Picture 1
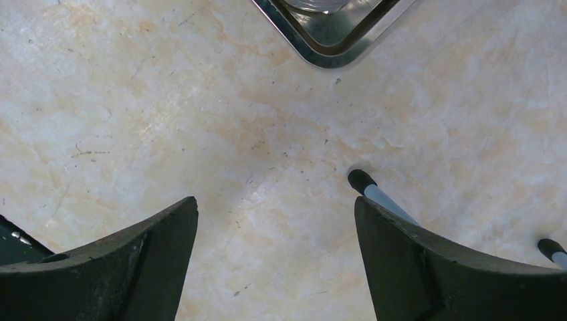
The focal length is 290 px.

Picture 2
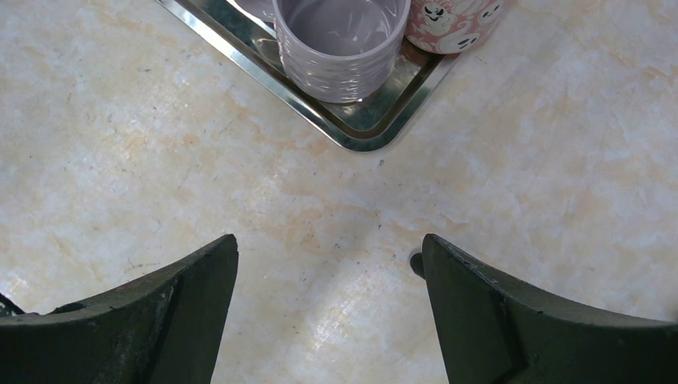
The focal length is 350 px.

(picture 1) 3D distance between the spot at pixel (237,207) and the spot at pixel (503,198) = 29.3 cm
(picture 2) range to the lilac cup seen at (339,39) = 30.5 cm
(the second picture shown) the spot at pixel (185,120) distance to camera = 30.4 cm
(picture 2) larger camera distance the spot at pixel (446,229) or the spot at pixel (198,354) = the spot at pixel (446,229)
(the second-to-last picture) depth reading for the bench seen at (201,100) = 25.6 cm
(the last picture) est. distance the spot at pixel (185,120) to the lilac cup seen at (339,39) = 15.4 cm
